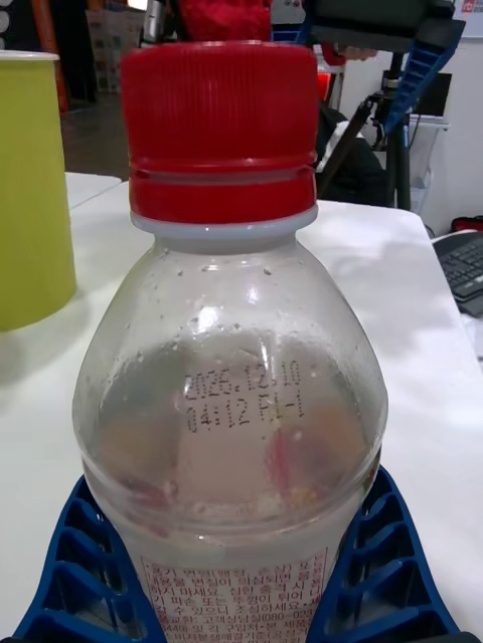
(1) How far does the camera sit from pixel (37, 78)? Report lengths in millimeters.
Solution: It's 312 mm away.
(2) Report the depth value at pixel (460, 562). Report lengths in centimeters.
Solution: I'd say 22.3 cm.
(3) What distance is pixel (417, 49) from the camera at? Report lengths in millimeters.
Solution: It's 345 mm away.
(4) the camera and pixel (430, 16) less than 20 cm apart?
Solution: no
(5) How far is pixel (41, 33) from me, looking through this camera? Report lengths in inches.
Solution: Pixel (41, 33) sits about 170.3 in away.
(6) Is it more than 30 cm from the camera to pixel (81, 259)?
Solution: yes
